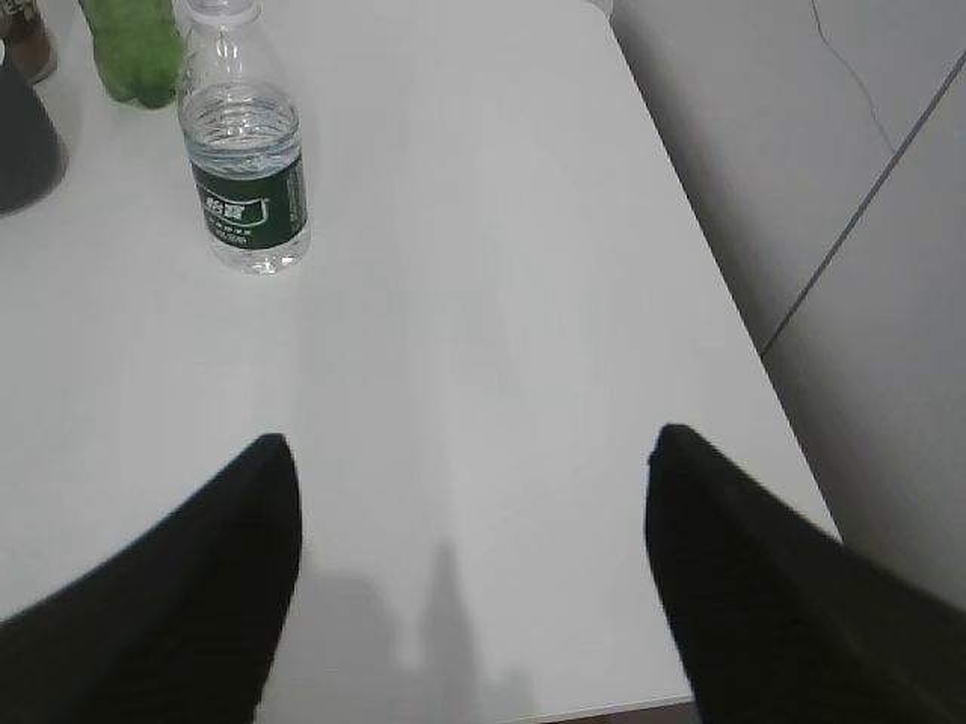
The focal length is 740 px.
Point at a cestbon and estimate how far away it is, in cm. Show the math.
Location: (245, 159)
Edges: (184, 145), (299, 122)
Size in the image = sqrt((299 - 184)**2 + (145 - 122)**2) = 117 px
Actual size ~ 6.0 cm
Depth = focal length * actual size / size in the image = 740 * 6.0 / 117 = 37.9 cm
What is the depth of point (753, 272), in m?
0.521
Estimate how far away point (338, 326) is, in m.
0.431
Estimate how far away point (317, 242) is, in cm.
46.9
